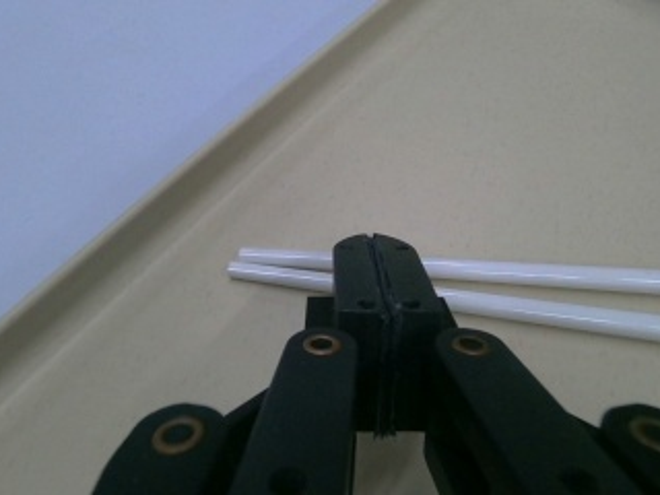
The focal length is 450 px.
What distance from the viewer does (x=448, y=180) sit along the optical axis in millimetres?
132

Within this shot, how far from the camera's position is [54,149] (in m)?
0.146

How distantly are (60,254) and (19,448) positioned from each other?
2.02 inches

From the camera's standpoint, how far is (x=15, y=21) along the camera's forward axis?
0.179 metres

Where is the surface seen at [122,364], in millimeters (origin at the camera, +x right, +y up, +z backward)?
(-51, -29, -109)

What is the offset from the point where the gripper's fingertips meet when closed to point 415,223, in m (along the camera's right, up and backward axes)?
(0.016, 0.014, -0.012)

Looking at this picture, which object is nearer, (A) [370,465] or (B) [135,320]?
(A) [370,465]

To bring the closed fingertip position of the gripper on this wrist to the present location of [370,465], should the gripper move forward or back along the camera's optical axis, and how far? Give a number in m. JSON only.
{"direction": "back", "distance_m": 0.023}

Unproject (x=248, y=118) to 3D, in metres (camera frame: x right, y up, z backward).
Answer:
(-0.024, 0.039, -0.134)

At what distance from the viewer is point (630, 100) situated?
145 millimetres

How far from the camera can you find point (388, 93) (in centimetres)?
15.0

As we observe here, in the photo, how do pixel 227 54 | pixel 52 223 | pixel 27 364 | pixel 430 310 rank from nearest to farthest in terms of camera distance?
pixel 430 310
pixel 27 364
pixel 52 223
pixel 227 54

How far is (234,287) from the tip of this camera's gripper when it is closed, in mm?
34

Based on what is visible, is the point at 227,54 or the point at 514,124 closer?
the point at 514,124

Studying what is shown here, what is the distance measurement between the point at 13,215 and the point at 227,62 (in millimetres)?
87

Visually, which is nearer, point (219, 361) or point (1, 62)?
point (219, 361)

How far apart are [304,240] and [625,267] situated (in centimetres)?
8.5

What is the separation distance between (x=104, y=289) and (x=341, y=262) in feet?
0.222

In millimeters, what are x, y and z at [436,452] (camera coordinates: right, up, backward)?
(17, -32, -70)

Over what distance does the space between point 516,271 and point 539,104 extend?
6.4 centimetres

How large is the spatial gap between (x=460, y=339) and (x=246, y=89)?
0.400ft

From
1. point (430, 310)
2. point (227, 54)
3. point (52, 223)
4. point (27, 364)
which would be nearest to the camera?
point (430, 310)

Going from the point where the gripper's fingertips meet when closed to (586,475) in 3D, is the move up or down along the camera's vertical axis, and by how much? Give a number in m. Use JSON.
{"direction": "down", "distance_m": 0.016}

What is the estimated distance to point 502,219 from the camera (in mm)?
125

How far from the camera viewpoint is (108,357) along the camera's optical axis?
0.109 metres

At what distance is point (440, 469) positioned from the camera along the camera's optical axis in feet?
0.225

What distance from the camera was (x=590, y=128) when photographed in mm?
140
